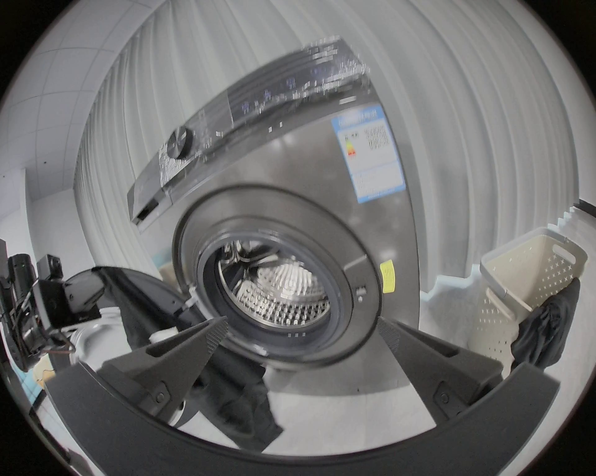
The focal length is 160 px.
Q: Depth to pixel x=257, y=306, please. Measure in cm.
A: 49
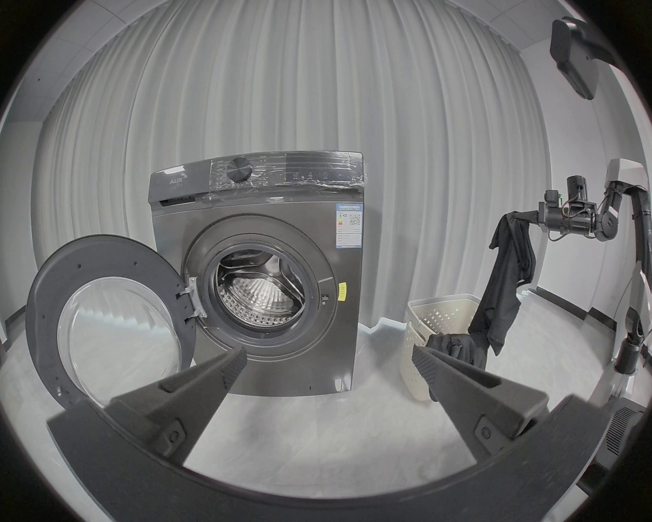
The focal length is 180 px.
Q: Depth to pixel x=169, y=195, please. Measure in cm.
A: 35
